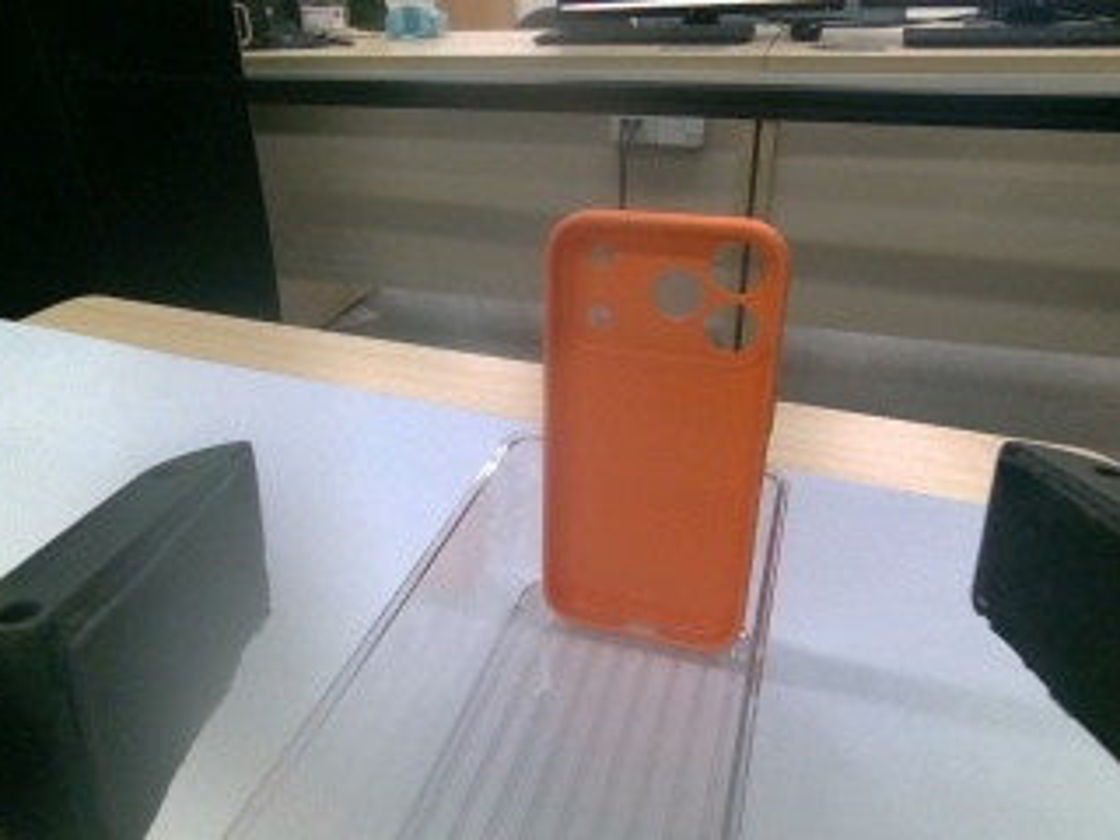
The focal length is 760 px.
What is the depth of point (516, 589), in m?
0.31
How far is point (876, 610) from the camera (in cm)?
29.5
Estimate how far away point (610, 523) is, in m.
0.27
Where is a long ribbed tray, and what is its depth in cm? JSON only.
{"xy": [505, 726], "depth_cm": 25.7}
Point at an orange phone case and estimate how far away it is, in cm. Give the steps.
Location: (666, 285)
Edges: (547, 422), (767, 436)
Size in pixels = sqrt((767 - 547)**2 + (436 - 422)**2) = 220 px
True size ~ 7.4 cm
Depth = focal length * true size / size in pixels = 760 * 7.4 / 220 = 25.6 cm
